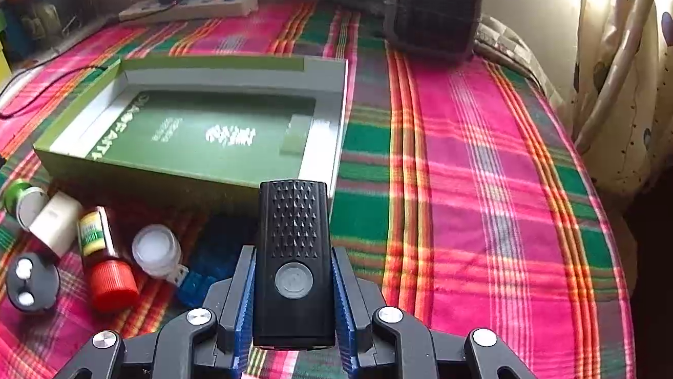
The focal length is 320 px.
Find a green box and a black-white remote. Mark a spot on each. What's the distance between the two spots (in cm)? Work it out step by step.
Green box: at (182, 132), depth ~ 25.2 cm
Black-white remote: at (293, 307), depth ~ 9.7 cm
Gap in the image plane ~ 12.1 cm
Depth gap = 25.2 - 9.7 = 15.5 cm
Distance = sqrt(gap in the image plane**2 + depth gap**2) = sqrt(12.1**2 + 15.5**2) = 19.7 cm
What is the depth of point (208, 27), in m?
0.424
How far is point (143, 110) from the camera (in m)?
0.278
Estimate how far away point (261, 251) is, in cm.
10.9
